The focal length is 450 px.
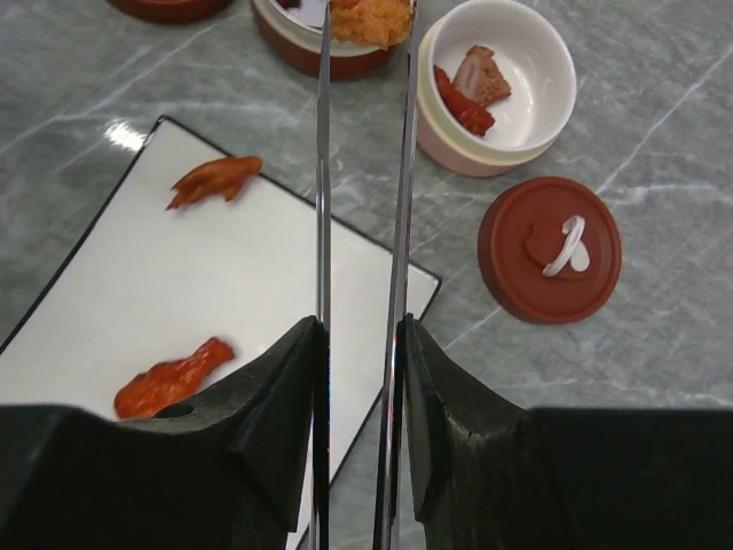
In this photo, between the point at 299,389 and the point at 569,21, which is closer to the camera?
the point at 299,389

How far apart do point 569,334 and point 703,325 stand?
13.2 cm

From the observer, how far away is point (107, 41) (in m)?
0.305

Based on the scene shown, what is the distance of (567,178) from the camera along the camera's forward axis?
1.213 feet

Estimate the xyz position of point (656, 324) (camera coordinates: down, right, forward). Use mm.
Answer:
(44, 237, 376)

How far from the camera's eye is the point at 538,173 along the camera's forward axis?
0.364m

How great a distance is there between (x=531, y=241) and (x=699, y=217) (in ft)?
0.589

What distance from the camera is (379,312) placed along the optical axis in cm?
31.0

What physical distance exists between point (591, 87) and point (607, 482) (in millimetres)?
426

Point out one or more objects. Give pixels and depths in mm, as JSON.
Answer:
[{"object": "white-lined bowl", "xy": [498, 86], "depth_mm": 336}]

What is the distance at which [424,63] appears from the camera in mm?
299

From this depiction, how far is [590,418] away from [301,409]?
6.9 centimetres

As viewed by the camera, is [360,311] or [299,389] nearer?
[299,389]

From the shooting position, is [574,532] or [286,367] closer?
[574,532]

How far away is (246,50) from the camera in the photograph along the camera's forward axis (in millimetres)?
324

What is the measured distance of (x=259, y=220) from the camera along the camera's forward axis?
0.303 m

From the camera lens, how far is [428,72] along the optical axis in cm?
29.3

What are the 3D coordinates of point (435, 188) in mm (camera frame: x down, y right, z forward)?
(-64, 46, 345)
